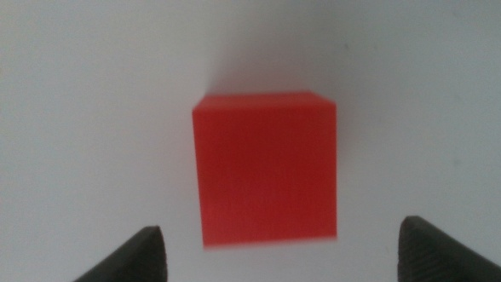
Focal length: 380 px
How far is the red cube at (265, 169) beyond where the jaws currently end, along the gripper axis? In the gripper's forward direction, the gap from the tips to the red cube at (265, 169) measures 0.024 m.
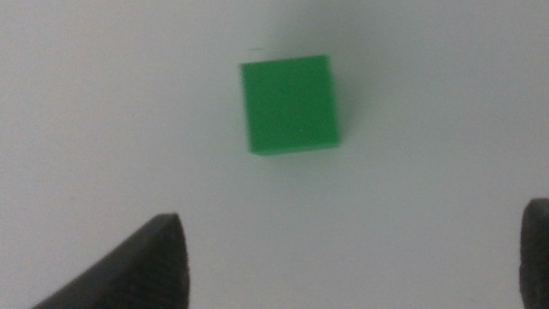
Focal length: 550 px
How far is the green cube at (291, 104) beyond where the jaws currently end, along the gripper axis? In the gripper's forward direction, the gap from the tips to the green cube at (291, 104) measures 0.172 m.
